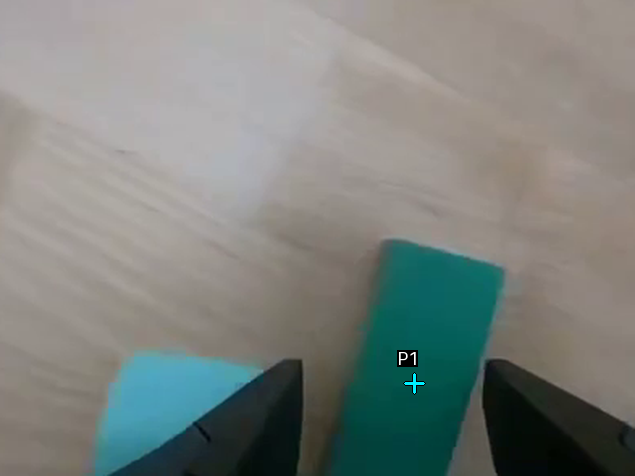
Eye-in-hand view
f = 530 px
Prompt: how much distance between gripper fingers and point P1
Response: 0.6 cm.

